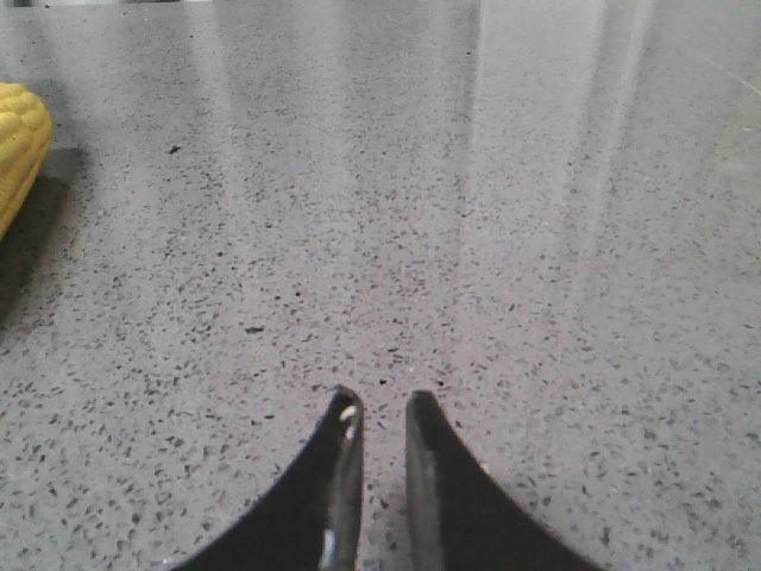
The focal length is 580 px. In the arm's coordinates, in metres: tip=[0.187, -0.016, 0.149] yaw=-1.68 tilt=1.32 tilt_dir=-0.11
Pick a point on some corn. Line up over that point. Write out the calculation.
Corn: pixel (18, 148)
Spot straight below the gripper: (391, 533)
Offset right in the picture ≈ -0.146 m
Offset up in the picture ≈ 0.149 m
Picture right, in the arm's axes = (cos(yaw), sin(yaw)) = (cos(-1.68), sin(-1.68)) = (-0.109, -0.994)
Picture up, in the arm's axes = (-sin(yaw), cos(yaw)) = (0.994, -0.109)
Move = offset right × picture right + offset up × picture up = -0.146 × (-0.109, -0.994) + 0.149 × (0.994, -0.109) = (0.164, 0.129) m
New position = tip + move = (0.187, -0.016) + (0.164, 0.129) = (0.351, 0.113) m
Distance to move = √(0.164² + 0.129²) = 0.209 m
Already lined up (within 0.02 m)? 0.209 ≥ 0.02, so no
